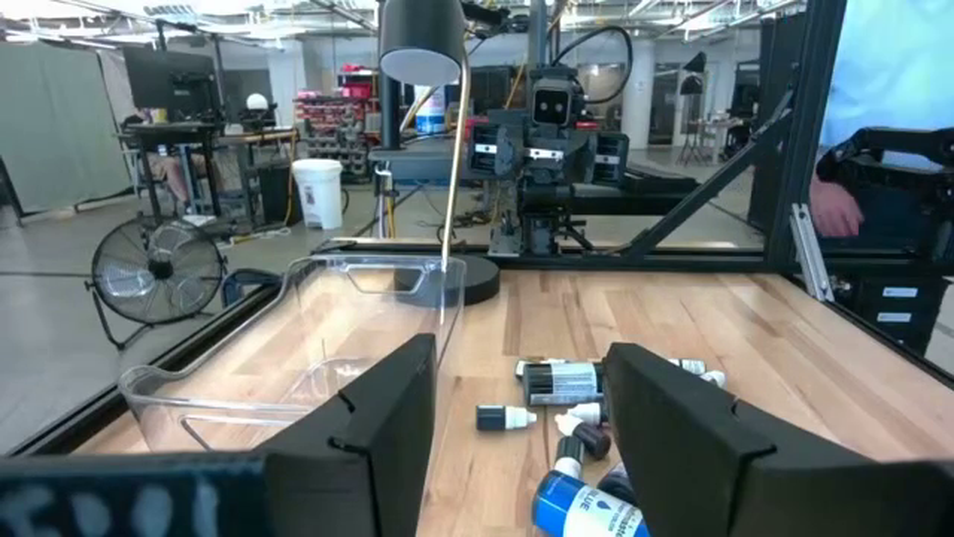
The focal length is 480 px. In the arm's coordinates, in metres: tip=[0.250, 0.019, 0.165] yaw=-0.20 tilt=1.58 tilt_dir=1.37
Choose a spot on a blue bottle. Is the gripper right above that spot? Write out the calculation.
Blue bottle: at (588, 506)
Going straight down, the gripper lands: below the image
Offset right in the image ≈ 0.045 m
Offset up in the image ≈ 0.108 m
Image right, in the arm's axes = (cos(yaw), sin(yaw)) = (cos(-0.20), sin(-0.20)) = (0.980, -0.199)
Image up, in the arm's axes = (-sin(yaw), cos(yaw)) = (0.199, 0.980)
Move = offset right × image right + offset up × image up = 0.045 × (0.980, -0.199) + 0.108 × (0.199, 0.980) = (0.066, 0.097) m
Goal = tip + move = (0.250, 0.019) + (0.066, 0.097) = (0.316, 0.116) m
Length of the move = √(0.066² + 0.097²) = 0.117 m
Lined up (within 0.02 m)? 0.117 ≥ 0.02, so no
